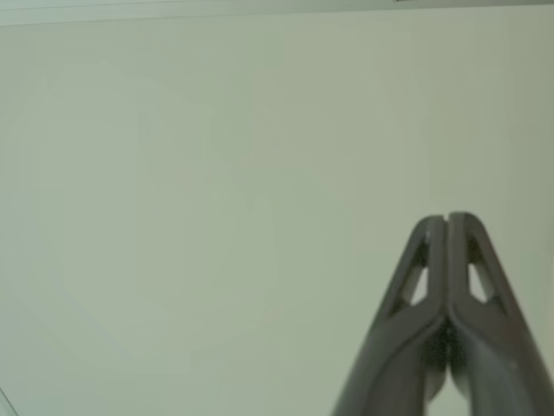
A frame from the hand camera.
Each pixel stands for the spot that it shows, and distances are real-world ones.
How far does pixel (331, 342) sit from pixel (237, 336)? The estimated distance from pixel (331, 342) to pixel (237, 336) is 16.2 centimetres.
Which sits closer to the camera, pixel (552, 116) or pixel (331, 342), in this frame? Out of pixel (552, 116) and pixel (331, 342), closest to the camera is pixel (552, 116).
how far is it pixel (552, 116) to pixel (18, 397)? The vector from pixel (552, 116) to pixel (18, 397) has a length of 108.8 centimetres.
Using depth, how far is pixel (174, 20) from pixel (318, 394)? The estimated distance from pixel (318, 394) to pixel (174, 20) is 71.7 centimetres.
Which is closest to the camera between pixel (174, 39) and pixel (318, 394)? Of pixel (318, 394) and pixel (174, 39), the one nearer the lens is pixel (174, 39).
